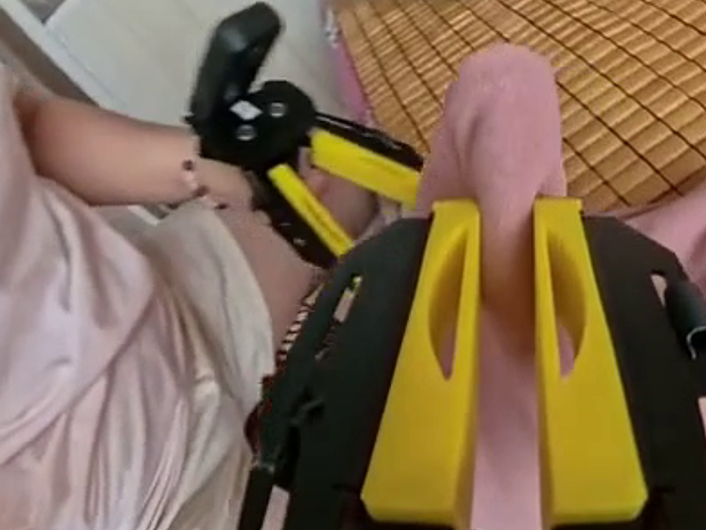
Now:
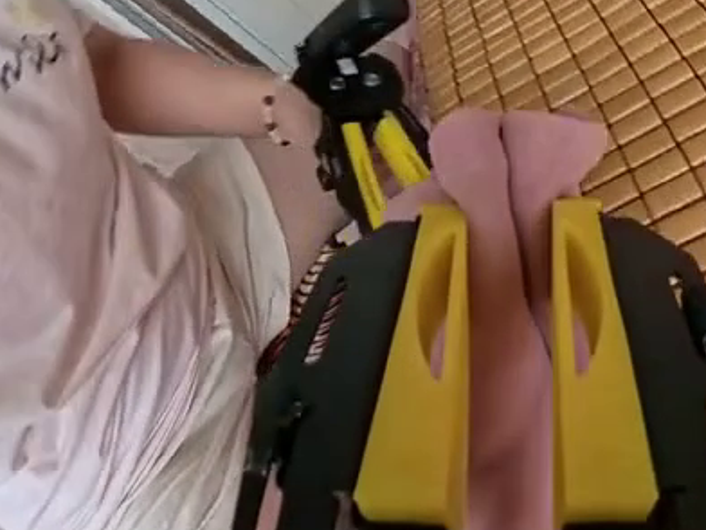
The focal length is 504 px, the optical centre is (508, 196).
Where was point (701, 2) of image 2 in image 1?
[632, 55]
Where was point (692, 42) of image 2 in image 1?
[631, 84]
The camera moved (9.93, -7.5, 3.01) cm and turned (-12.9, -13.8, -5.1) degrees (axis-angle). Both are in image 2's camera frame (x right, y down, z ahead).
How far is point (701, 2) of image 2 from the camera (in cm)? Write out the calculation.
In image 1: (632, 55)
Lens distortion: too large to triangulate
Depth by eye ≈ 39.9 cm
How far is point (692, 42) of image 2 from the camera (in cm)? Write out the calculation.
In image 1: (631, 84)
Lens distortion: too large to triangulate
Depth by eye ≈ 38.3 cm
